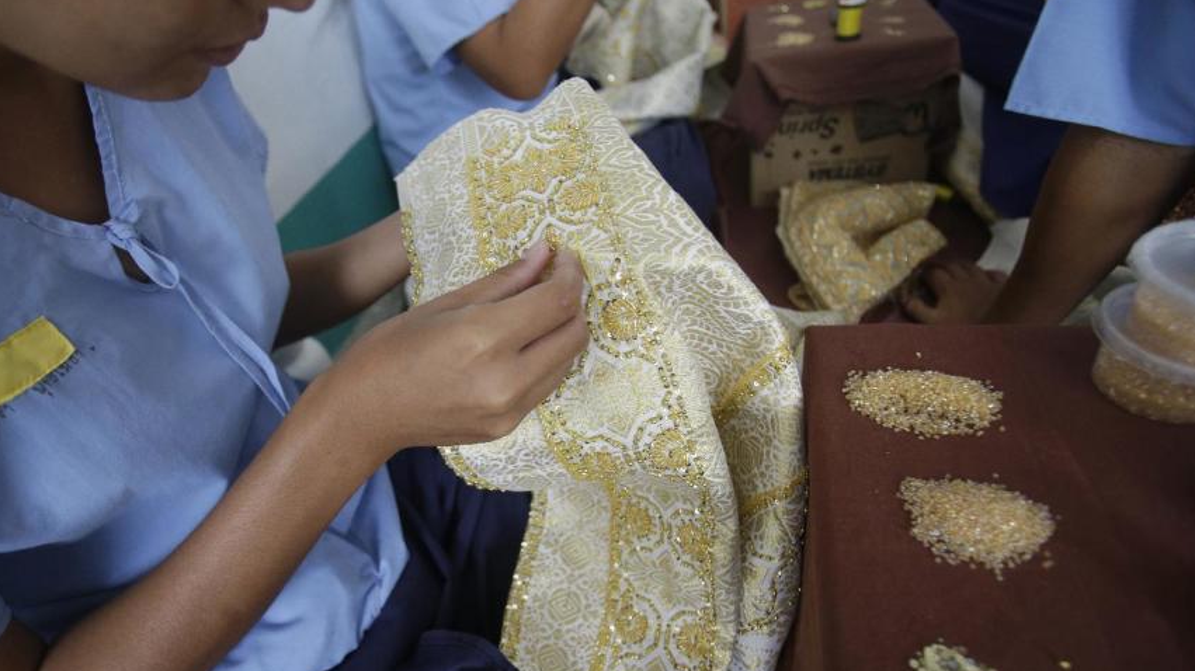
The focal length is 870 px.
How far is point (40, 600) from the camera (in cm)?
55.5
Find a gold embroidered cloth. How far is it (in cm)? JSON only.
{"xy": [628, 440], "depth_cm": 58.9}
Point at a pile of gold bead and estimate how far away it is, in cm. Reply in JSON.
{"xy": [924, 402], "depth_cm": 54.4}
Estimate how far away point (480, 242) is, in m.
0.628
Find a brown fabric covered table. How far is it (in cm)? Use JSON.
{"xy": [836, 63], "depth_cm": 136.4}
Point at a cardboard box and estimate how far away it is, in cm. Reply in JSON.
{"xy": [855, 142], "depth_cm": 145.8}
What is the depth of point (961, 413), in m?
0.536
